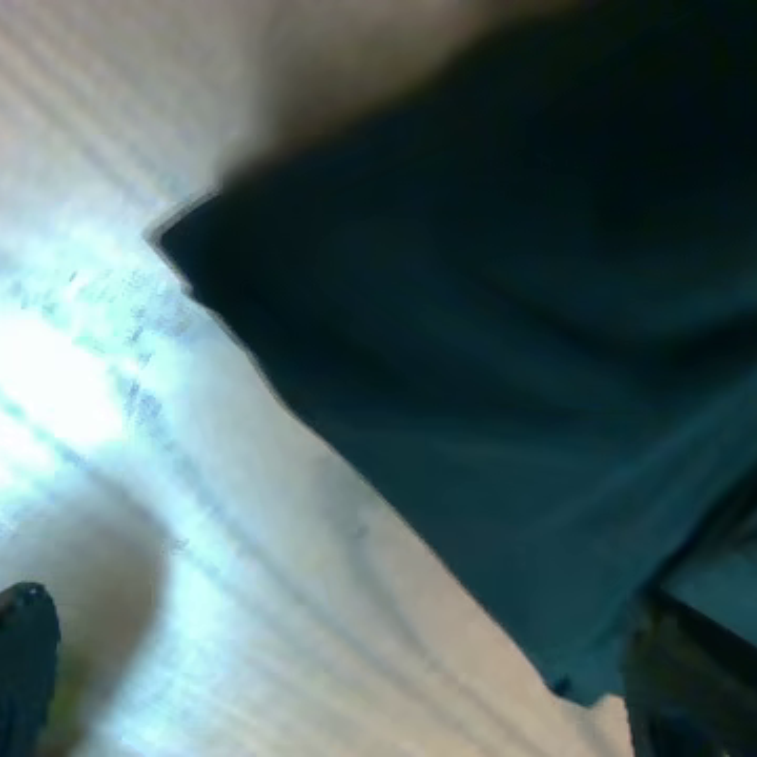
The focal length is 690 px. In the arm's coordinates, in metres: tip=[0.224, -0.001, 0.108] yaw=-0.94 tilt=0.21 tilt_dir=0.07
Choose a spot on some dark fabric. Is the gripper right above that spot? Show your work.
Dark fabric: pixel (541, 284)
Where the gripper would land: (284, 384)
Error right in the picture: about 0.077 m
Error up in the picture: about 0.031 m
Picture right, in the arm's axes = (cos(yaw), sin(yaw)) = (cos(-0.94), sin(-0.94)) = (0.590, -0.808)
Picture up, in the arm's axes = (-sin(yaw), cos(yaw)) = (0.808, 0.590)
Move = error right * picture right + error up * picture up = 0.077 * (0.590, -0.808) + 0.031 * (0.808, 0.590) = (0.070, -0.044) m
Goal = tip + move = (0.224, -0.001) + (0.070, -0.044) = (0.294, -0.045) m
Distance to move = sqrt(0.070^2 + (-0.044)^2) = 0.083 m
Lined up (within 0.02 m)? 0.083 >= 0.02, so no
